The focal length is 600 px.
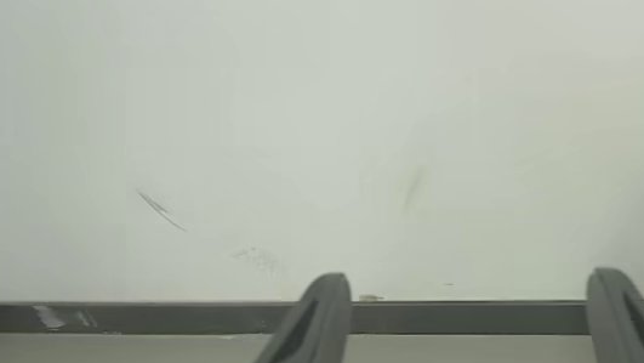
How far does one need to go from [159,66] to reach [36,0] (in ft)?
0.330

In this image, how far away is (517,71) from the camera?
44.8 cm

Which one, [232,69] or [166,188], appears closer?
[232,69]

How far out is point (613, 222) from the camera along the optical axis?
49.2 centimetres

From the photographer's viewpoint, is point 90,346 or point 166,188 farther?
point 90,346

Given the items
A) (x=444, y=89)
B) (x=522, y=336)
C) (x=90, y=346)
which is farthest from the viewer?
(x=90, y=346)

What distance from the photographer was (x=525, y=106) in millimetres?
459

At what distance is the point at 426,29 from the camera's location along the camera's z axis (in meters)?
0.452

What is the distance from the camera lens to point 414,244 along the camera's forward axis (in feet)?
1.846

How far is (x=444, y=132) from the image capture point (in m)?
0.492

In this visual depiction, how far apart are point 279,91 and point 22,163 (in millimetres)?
280

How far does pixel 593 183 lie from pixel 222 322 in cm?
42.7

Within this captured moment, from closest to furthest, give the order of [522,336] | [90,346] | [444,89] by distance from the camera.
[444,89]
[522,336]
[90,346]

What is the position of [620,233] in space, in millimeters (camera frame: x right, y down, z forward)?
(263, 43, 495)

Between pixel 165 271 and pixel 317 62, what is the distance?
1.003 feet

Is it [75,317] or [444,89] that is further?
[75,317]

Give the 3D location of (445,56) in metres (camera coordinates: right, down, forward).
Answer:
(0.094, -0.094, 0.458)

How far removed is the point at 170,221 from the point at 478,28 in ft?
1.160

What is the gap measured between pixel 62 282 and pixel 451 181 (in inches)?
18.12

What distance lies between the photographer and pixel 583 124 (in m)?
0.454

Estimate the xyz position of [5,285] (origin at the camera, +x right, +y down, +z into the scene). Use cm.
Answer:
(-35.4, 12.1, 74.7)

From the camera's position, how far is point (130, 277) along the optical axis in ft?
2.263

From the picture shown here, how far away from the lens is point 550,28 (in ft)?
1.391
